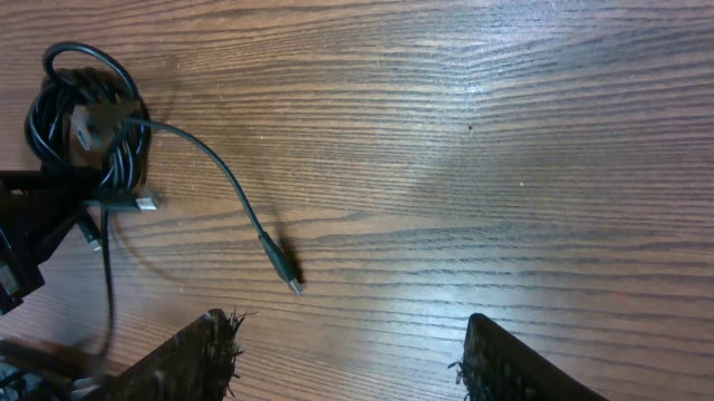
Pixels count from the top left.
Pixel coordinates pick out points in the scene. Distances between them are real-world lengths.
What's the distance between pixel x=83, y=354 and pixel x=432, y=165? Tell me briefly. That's roughly 0.441 m.
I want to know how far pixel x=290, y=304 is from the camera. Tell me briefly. That's 0.264 m.
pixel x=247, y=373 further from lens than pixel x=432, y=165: Yes.
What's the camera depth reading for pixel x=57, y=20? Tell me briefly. About 0.278 m.
